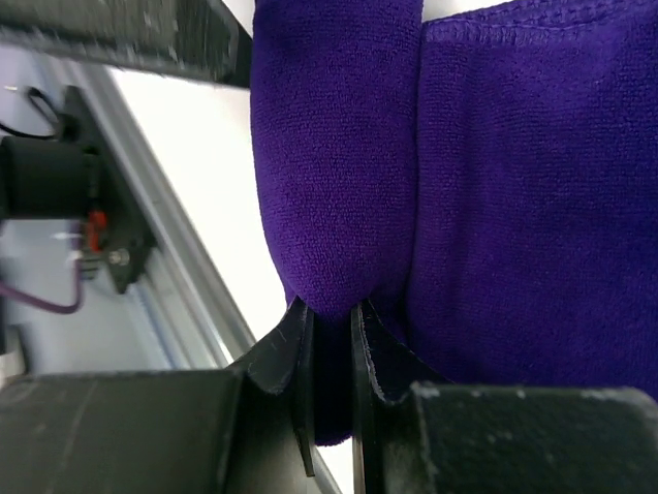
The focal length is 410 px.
1. Estimate the extra distance from the camera to pixel (325,375) compared with pixel (372,338). In centimeters, please. Answer in JSON.
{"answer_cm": 2.2}
2. Let me check the distance from pixel (145,153) to the purple towel located at (340,185). In centimeters, please. Answer in JSON.
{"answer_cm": 24.1}
3. depth check: the purple towel located at (340,185) vs pixel (31,40), which is farther
Answer in JSON.
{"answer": "purple towel located at (340,185)"}
4. Give the depth of pixel (373,145) relative to the camera. In centimeters, please. Answer in JSON.
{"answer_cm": 12.5}
5. Which has the larger distance to the camera, pixel (145,153) or pixel (276,158)? Answer in JSON.
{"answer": "pixel (145,153)"}
6. So how far is pixel (276,158) from pixel (372,338)? In centimeters, please. Answer in JSON.
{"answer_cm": 6.2}
7. Range to pixel (472,449)? In centimeters, please. Answer in JSON.
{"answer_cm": 3.0}
